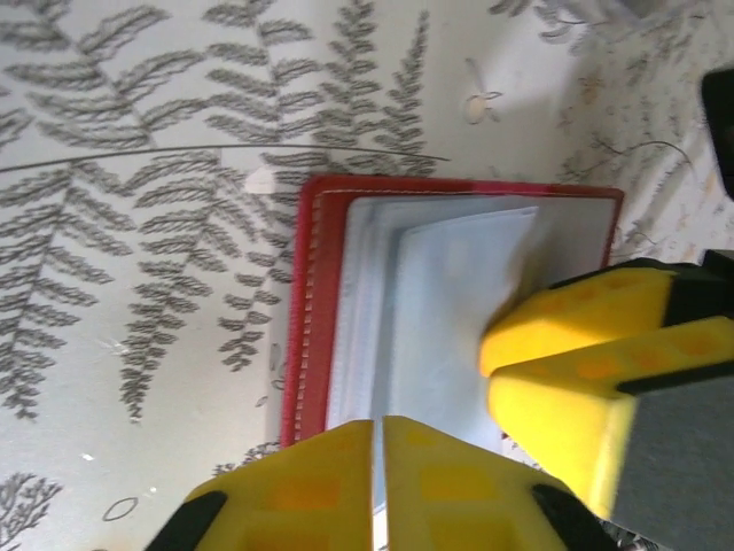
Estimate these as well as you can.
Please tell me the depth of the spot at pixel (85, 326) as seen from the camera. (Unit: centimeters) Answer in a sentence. The range from the camera to the spot at pixel (85, 326) is 8.0 centimeters.
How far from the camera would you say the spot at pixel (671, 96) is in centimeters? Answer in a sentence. The depth of the spot at pixel (671, 96) is 20.7 centimeters.
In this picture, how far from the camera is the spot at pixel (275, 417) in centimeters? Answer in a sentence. The spot at pixel (275, 417) appears at a camera distance of 11.4 centimeters.
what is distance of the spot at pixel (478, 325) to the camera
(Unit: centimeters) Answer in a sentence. The spot at pixel (478, 325) is at a depth of 15.1 centimeters.
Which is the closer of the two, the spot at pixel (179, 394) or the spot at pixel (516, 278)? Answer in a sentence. Of the spot at pixel (516, 278) and the spot at pixel (179, 394), the one nearer the lens is the spot at pixel (179, 394).
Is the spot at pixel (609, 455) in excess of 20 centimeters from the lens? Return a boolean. False
